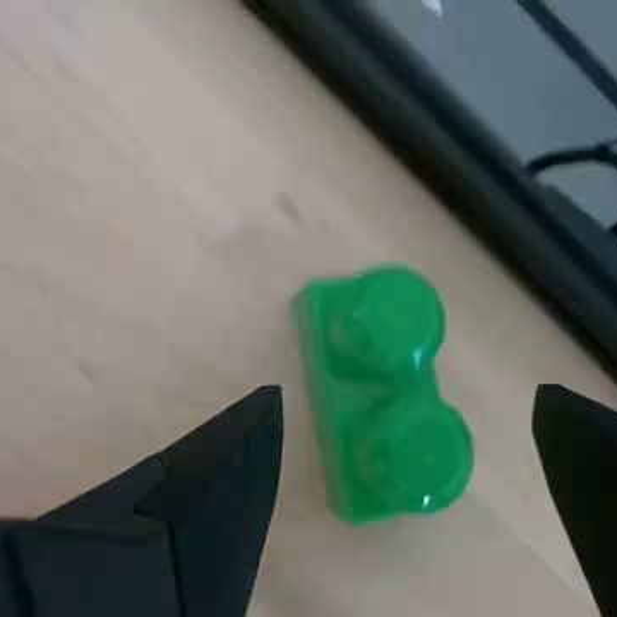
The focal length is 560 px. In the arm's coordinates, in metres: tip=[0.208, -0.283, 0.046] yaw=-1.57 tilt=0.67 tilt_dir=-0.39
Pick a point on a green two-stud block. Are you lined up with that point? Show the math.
Green two-stud block: pixel (384, 398)
Spot straight below the gripper: (399, 409)
Offset right in the image ≈ 0.000 m
Offset up in the image ≈ 0.003 m
Image right, in the arm's axes = (cos(yaw), sin(yaw)) = (cos(-1.57), sin(-1.57)) = (0.001, -1.000)
Image up, in the arm's axes = (-sin(yaw), cos(yaw)) = (1.000, 0.001)
Move = offset right × image right + offset up × image up = 0.000 × (0.001, -1.000) + 0.003 × (1.000, 0.001) = (0.003, 0.000) m
New position = tip + move = (0.208, -0.283) + (0.003, 0.000) = (0.211, -0.283) m
Length of the move = √(0.003² + 0.000²) = 0.003 m
Lined up (within 0.02 m)? 0.003 < 0.02, so yes
